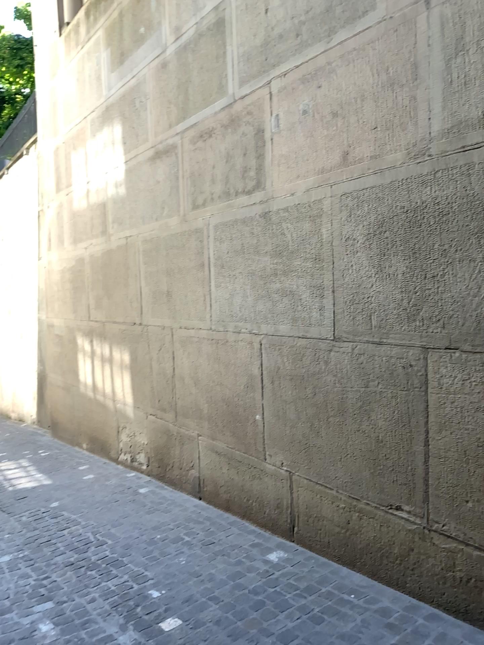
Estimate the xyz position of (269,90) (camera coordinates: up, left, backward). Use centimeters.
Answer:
(150, -17, -350)

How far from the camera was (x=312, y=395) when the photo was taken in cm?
333

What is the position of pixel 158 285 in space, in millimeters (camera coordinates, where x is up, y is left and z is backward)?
(332, 779, -4980)

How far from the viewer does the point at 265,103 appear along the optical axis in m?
3.55

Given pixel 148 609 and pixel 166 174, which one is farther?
pixel 166 174

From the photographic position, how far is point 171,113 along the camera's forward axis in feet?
15.2

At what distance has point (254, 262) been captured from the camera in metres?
3.72

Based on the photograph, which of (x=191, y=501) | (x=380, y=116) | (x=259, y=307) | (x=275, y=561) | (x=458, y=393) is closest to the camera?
(x=458, y=393)

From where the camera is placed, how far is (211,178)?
13.6ft

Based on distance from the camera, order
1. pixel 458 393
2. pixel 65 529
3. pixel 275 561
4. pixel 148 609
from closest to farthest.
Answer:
1. pixel 458 393
2. pixel 148 609
3. pixel 275 561
4. pixel 65 529

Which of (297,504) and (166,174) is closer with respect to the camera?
(297,504)

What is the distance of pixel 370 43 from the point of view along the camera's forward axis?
2795 millimetres

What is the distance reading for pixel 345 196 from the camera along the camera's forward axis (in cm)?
299

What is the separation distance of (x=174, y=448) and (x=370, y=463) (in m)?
2.42

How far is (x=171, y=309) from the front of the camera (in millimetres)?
4789

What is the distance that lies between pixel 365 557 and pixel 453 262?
5.64ft

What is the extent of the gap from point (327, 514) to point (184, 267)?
2.31 meters

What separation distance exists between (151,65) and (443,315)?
12.5 ft

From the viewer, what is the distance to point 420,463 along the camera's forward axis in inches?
106

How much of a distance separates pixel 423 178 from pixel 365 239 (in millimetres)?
452

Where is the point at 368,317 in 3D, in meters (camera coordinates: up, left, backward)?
(0.02, -0.68, -2.92)

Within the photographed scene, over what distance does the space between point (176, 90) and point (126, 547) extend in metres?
3.63
